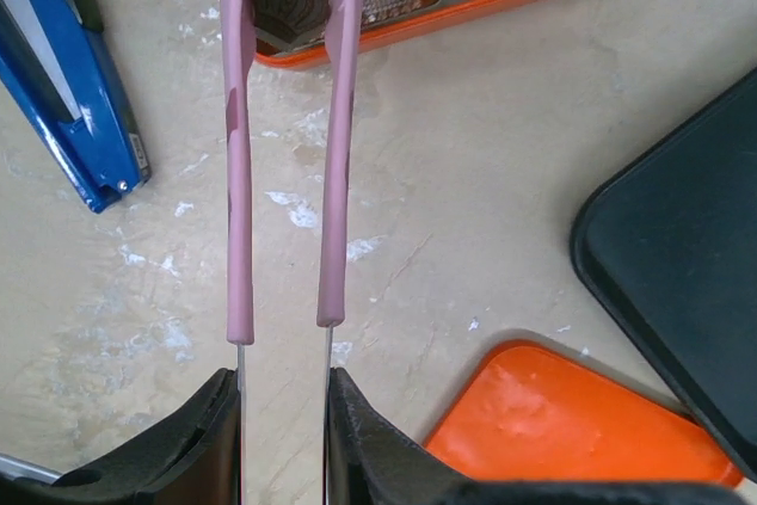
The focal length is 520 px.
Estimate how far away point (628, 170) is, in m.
0.254
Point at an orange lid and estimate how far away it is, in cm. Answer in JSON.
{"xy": [545, 423], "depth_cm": 33.5}
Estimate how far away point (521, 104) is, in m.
0.271
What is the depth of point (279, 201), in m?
0.304
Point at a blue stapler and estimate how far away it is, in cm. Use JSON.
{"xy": [38, 36], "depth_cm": 26.1}
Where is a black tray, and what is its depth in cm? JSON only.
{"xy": [693, 227], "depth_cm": 28.3}
